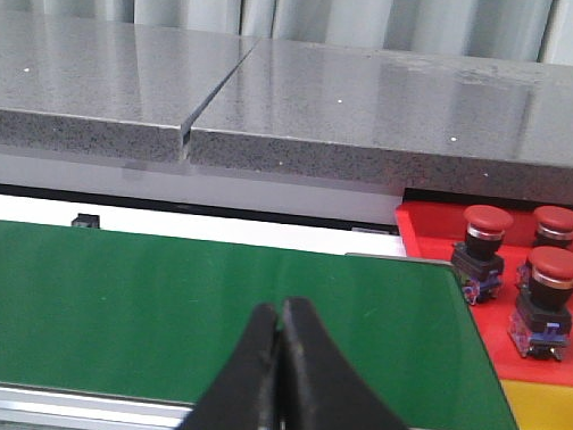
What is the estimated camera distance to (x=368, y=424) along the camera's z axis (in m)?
0.071

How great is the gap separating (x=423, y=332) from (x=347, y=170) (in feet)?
0.802

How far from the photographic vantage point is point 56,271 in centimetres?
34.2

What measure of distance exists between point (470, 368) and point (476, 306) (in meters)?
0.177

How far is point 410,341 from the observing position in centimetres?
31.4

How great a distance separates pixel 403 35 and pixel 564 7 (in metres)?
0.296

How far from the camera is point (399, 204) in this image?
564 millimetres

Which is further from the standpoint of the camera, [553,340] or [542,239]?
[542,239]

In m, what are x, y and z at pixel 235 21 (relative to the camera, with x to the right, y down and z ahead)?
(-0.102, -0.392, 1.118)

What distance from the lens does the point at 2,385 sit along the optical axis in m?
0.259

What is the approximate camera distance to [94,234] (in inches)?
15.05

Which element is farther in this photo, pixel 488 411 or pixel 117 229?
pixel 117 229

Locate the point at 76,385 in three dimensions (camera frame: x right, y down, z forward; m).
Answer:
(-0.097, 0.079, 0.263)

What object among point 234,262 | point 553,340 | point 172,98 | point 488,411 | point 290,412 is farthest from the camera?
point 172,98

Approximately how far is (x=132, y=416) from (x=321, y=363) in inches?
7.90

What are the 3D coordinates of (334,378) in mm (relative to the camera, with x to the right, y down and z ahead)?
(7, 24, 83)

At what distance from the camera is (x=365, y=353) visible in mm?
302

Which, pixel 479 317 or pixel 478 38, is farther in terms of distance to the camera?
pixel 478 38

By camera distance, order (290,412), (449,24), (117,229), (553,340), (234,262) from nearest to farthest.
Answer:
1. (290,412)
2. (234,262)
3. (553,340)
4. (117,229)
5. (449,24)

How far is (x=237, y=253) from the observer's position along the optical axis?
378mm

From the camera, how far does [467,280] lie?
0.467 m

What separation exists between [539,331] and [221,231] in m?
0.292

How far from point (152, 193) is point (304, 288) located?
0.931ft
